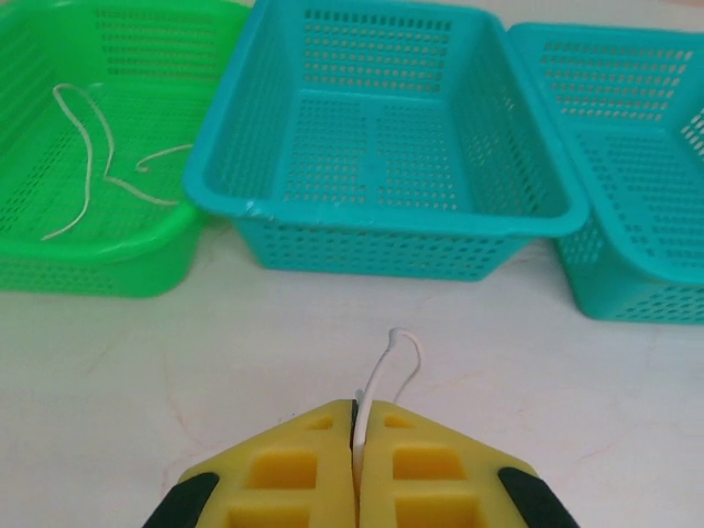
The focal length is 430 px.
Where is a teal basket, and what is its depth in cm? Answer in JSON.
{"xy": [377, 140], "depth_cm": 47.7}
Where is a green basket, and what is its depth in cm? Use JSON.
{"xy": [147, 57], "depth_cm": 50.2}
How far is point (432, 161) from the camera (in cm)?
45.9
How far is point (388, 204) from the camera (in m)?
0.412
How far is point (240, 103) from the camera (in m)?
0.346
